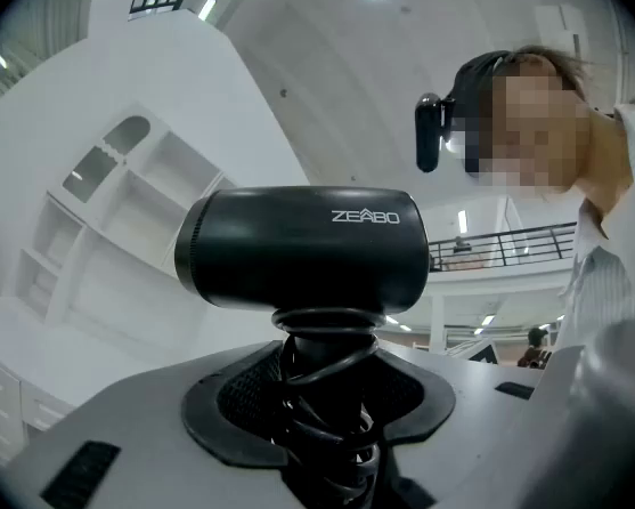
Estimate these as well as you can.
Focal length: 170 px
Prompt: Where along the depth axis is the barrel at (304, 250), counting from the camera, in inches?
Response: about 3.3 in

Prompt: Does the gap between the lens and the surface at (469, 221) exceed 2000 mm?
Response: yes

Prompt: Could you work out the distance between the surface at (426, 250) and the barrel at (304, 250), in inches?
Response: about 2.6 in

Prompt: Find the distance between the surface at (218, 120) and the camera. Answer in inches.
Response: about 40.1 in

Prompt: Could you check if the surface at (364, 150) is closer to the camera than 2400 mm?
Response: no

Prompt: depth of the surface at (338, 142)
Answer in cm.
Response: about 384.7 cm

